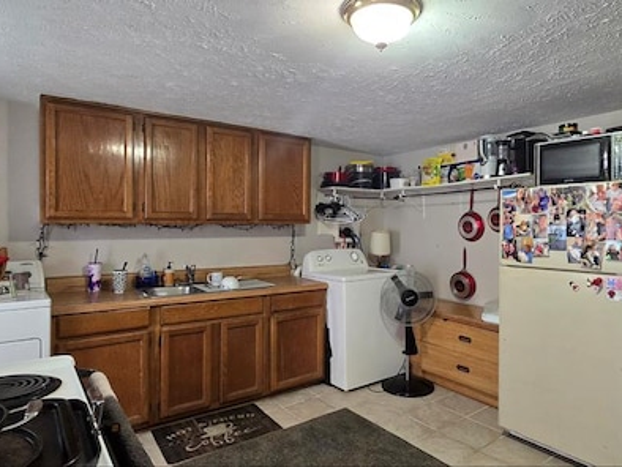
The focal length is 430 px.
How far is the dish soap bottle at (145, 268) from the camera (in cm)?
298.6
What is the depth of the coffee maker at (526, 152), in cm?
286.3
